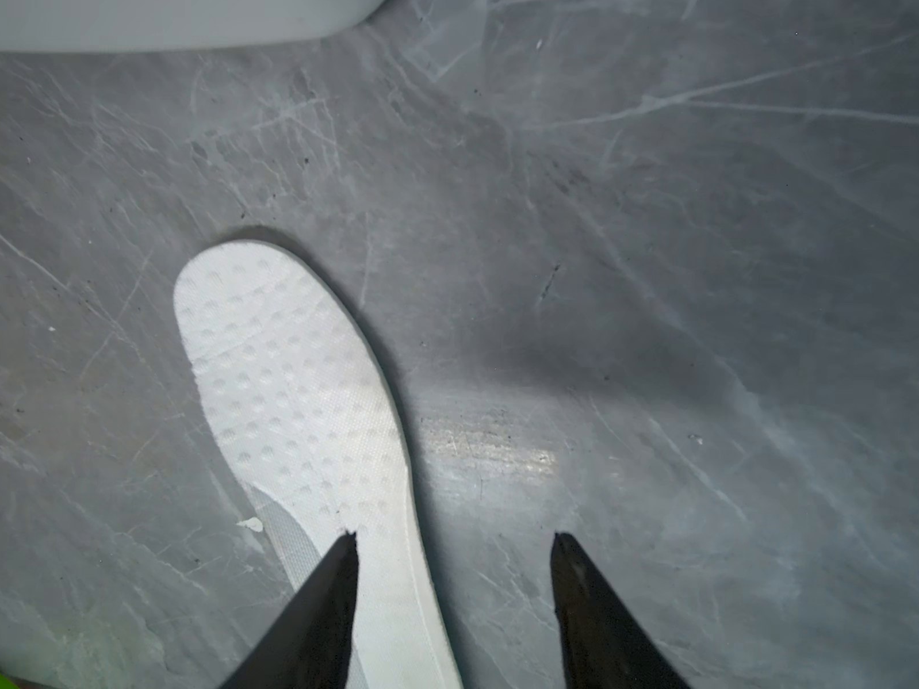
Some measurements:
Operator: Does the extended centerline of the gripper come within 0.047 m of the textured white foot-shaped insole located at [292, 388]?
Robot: No
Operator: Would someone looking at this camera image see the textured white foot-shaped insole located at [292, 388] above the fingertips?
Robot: Yes
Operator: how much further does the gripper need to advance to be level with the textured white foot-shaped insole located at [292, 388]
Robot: About 0.075 m
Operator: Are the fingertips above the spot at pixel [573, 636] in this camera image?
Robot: Yes
